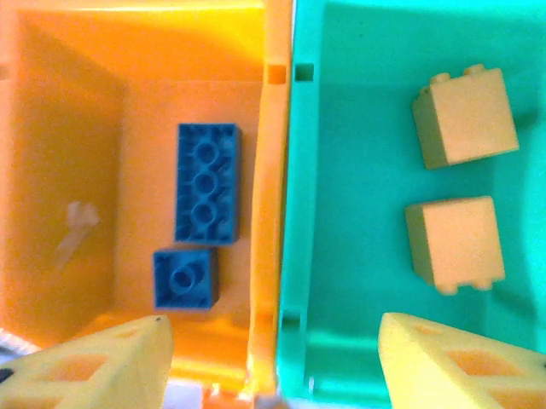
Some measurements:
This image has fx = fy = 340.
**Is the green bin located at <349, 170> within 30 centimetres of the gripper fingertips along a straight line? Reply YES or NO.**
YES

**Looking at this image, is the yellow bin located at <76, 129> placed to the right or the left of the green bin located at <349, 170>?**
Left

**which way vertically in the image should the gripper go to back away from the yellow bin located at <76, 129>, down or up?**
Down

